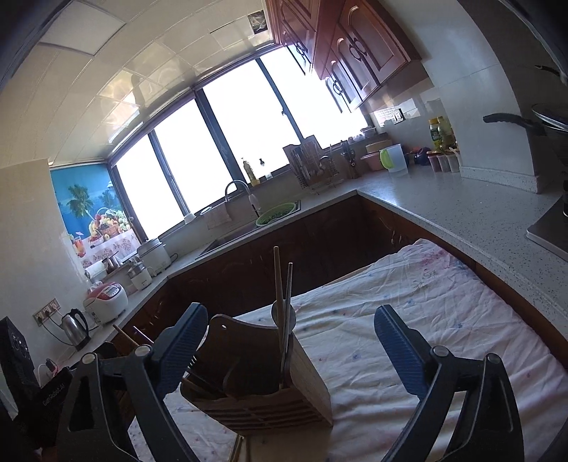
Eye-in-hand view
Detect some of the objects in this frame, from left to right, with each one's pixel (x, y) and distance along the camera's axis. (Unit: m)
white rice cooker: [153, 254]; 1.643 m
wooden utensil holder: [241, 358]; 0.226 m
green plastic basket: [280, 211]; 1.485 m
clear plastic pitcher: [392, 157]; 0.965 m

